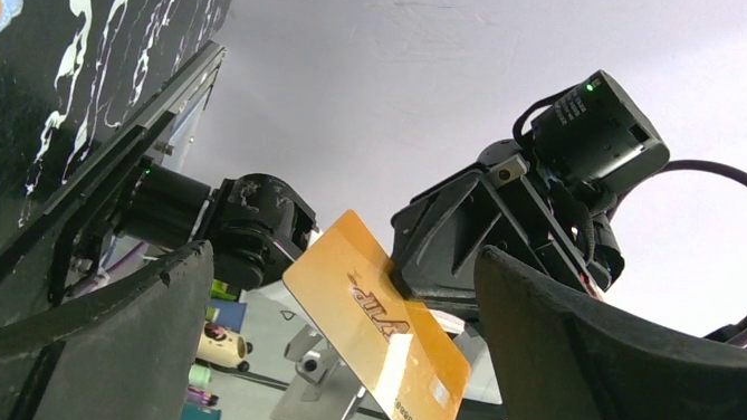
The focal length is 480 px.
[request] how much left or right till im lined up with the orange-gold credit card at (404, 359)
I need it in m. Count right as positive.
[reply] 0.023
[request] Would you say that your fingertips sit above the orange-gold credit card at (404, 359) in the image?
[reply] yes
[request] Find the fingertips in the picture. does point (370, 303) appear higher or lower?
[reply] lower
